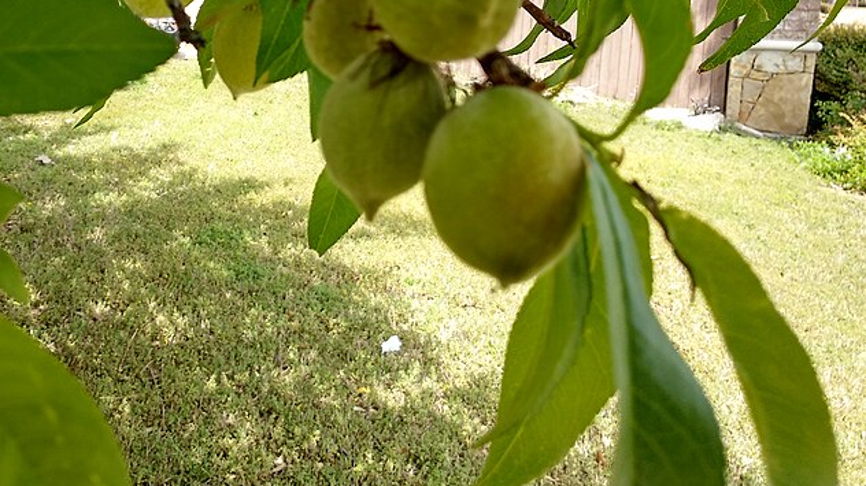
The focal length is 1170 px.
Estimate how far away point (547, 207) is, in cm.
26.9
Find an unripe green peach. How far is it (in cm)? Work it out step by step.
Pixel: (506, 182)
Endpoints: (500, 88), (511, 282)
Size in pixels = sqrt((511 - 500)**2 + (282 - 88)**2) = 194 px
True size ~ 4.5 cm
Distance from the camera = focal length * true size / size in pixels = 1170 * 4.5 / 194 = 27.1 cm
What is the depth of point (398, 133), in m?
0.29
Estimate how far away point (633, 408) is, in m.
0.24
